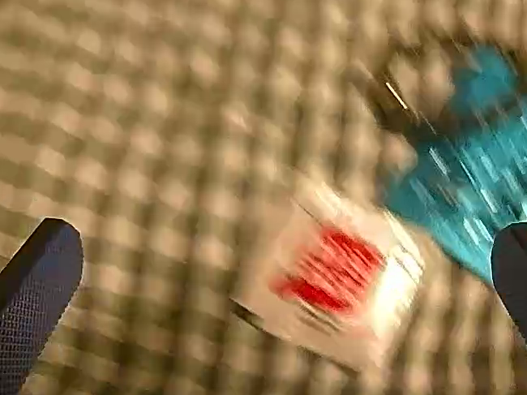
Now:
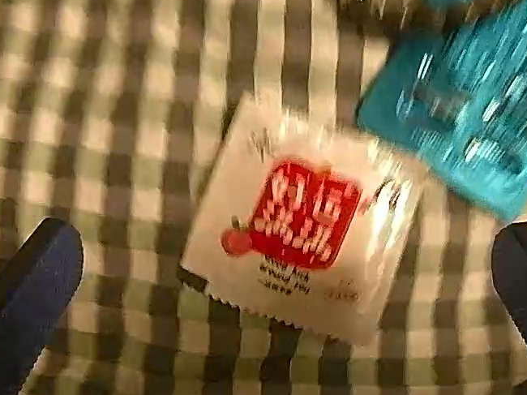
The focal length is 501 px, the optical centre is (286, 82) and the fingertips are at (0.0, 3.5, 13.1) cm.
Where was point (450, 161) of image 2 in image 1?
[455, 238]
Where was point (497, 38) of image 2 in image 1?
[501, 140]
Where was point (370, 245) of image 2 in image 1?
[388, 298]
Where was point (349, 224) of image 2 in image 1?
[372, 279]
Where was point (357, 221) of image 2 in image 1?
[378, 278]
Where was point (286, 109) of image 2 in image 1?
[332, 189]
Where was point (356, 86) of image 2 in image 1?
[389, 175]
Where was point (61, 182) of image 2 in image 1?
[144, 230]
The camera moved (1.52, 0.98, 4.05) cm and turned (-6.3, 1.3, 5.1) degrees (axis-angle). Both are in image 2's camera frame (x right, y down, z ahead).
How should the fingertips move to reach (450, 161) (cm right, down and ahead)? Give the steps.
Same point in image 1: (455, 238)
Lens distortion: too large to triangulate
Depth ~ 14.9 cm
Right of the camera ~ 5.1 cm
Down from the camera ~ 2.5 cm
Offset = (right, down, depth) - fingertips = (5.1, 2.5, 14.9) - (0.0, 3.5, 13.1) = (5.1, -1.0, 1.8) cm
Between the fingers? no
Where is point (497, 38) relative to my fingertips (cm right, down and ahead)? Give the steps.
Same point in image 1: (501, 140)
Lens distortion: too large to triangulate
Depth ~ 16.2 cm
Right of the camera ~ 7.3 cm
Down from the camera ~ -1.5 cm
Offset = (right, down, depth) - fingertips = (7.3, -1.5, 16.2) - (0.0, 3.5, 13.1) = (7.3, -5.0, 3.1) cm
Between the fingers? no
